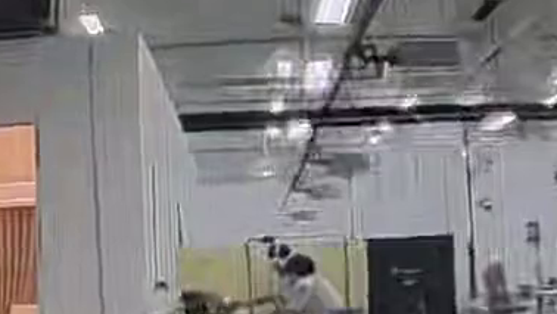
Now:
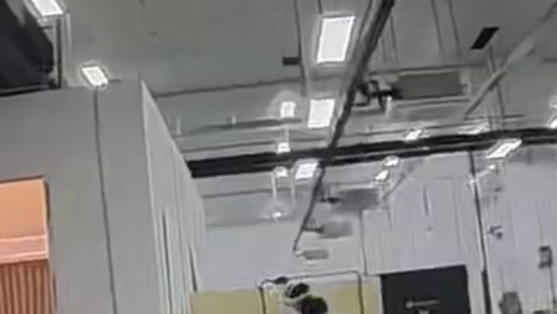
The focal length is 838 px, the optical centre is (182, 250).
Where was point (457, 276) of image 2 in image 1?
[443, 246]
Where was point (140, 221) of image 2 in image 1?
[129, 173]
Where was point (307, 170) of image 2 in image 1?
[299, 130]
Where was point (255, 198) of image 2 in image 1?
[246, 155]
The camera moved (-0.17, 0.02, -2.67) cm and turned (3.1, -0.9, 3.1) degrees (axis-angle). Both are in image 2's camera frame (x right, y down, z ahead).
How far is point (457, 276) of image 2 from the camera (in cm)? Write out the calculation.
Match in image 1: (443, 246)
Lens distortion: too large to triangulate
Estimated depth ≈ 833.7 cm
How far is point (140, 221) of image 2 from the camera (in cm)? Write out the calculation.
Match in image 1: (129, 173)
Lens distortion: small
Corrected for the turn = (129, 173) rotated by (-3.1, 0.9, -3.1) degrees = (140, 221)
Disparity in x = 140 - 140 = 0 px, too small to triangulate
Estimated depth ≈ 670.0 cm
